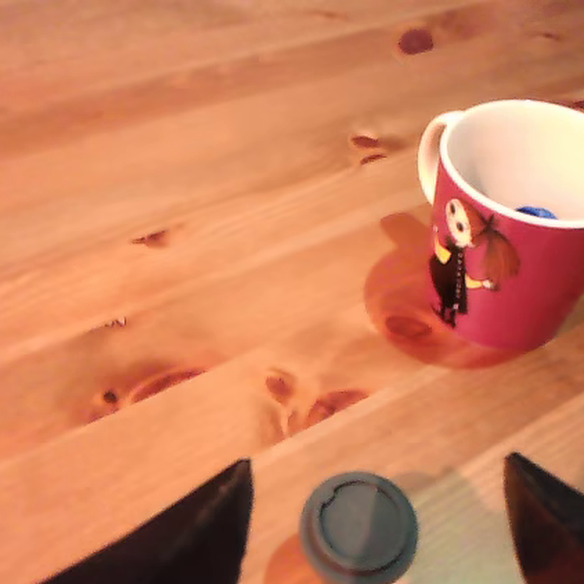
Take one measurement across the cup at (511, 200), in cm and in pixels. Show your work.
Physical size ~ 10.5 cm
Edges: (437, 313), (571, 110)
Apparent size = sqrt((571 - 437)**2 + (313 - 110)**2) = 243 px
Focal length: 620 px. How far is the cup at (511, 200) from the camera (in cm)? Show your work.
Depth = focal length * physical size / apparent size = 620 * 10.5 / 243 = 26.8 cm
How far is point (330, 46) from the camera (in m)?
0.461
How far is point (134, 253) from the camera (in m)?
0.312
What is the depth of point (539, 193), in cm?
29.2
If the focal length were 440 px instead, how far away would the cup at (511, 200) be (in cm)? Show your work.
Depth = focal length * physical size / apparent size = 440 * 10.5 / 243 = 19.0 cm
